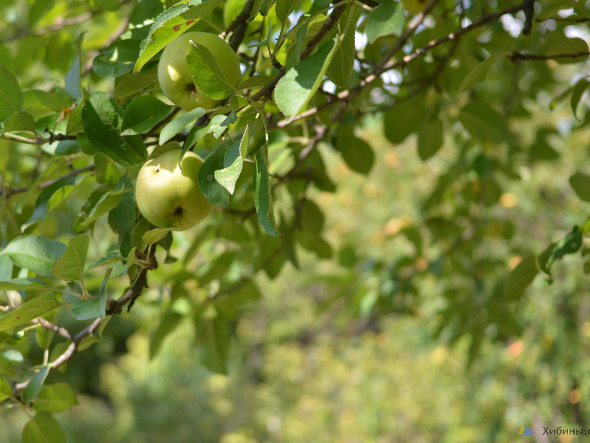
depth of the apple on branch at (182, 75) (mm)	481
depth of the green leaf at (181, 19) (mm)	441
depth of the tree branch at (400, 62) (mm)	635
depth of the green apple at (172, 191) (mm)	471
depth of point (112, 124) (mm)	488
depth of point (54, 117) (mm)	595
viewer distance to point (490, 129) (mm)	850
